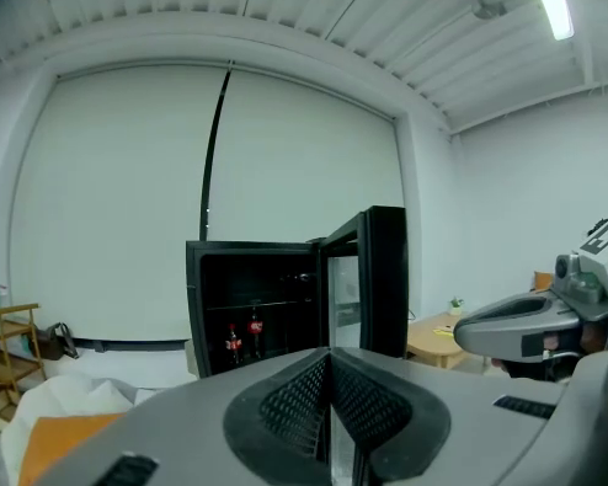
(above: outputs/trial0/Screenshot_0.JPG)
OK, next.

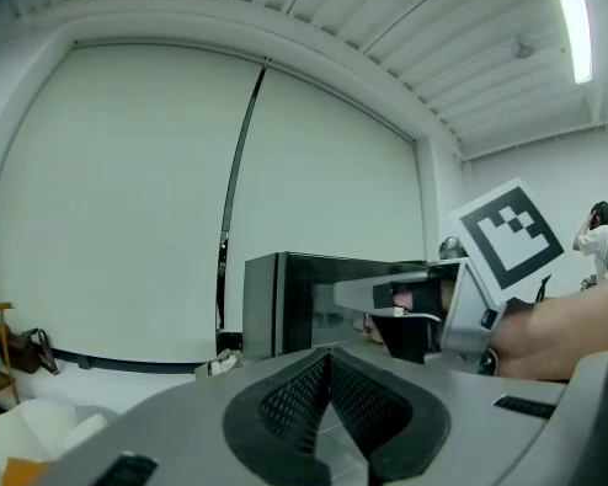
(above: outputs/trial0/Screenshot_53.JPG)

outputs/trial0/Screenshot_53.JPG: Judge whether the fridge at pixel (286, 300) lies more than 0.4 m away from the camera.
no
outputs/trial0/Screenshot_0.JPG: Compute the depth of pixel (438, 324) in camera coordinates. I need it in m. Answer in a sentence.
Pixel (438, 324) sits about 1.122 m away.
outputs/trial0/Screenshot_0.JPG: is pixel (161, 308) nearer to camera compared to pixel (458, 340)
no
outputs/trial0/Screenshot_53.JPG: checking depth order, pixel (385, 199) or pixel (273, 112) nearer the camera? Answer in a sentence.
Pretty sure it's pixel (273, 112).
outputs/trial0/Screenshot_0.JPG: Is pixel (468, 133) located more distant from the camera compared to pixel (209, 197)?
yes
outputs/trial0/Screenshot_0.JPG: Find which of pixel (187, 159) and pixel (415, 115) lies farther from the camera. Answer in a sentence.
Pixel (415, 115) is further.
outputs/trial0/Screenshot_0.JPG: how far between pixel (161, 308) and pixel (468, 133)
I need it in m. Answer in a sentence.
My estimate is 3.645 m.
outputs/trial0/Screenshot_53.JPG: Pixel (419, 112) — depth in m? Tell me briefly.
1.521 m, roughly.
